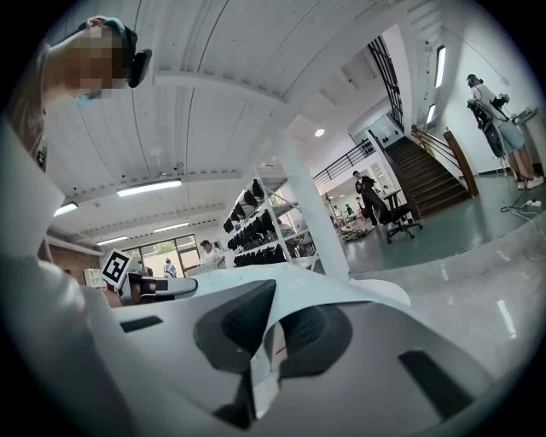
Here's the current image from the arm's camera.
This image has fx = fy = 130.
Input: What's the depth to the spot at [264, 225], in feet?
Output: approximately 5.1 feet
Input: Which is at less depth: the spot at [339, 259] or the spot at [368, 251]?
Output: the spot at [339, 259]
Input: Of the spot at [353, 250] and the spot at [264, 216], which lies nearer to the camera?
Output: the spot at [264, 216]
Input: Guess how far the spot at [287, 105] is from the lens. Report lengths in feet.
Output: approximately 5.0 feet
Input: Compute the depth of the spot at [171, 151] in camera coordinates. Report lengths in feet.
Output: approximately 5.5 feet
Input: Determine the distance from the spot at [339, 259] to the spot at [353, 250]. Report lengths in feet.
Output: approximately 3.7 feet
